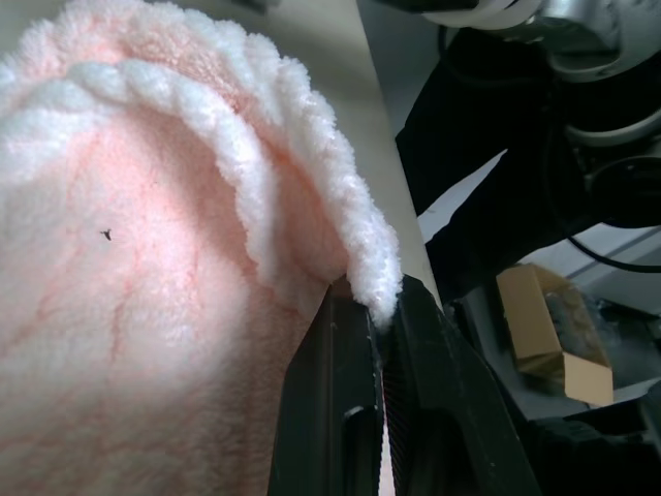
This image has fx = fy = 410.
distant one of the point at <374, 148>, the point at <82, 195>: the point at <374, 148>
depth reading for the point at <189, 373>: 82 millimetres
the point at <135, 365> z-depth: 79 millimetres
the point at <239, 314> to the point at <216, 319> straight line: 5 millimetres
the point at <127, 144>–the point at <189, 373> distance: 54 millimetres
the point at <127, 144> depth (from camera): 94 millimetres
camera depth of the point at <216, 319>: 91 millimetres
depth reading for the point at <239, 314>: 92 millimetres
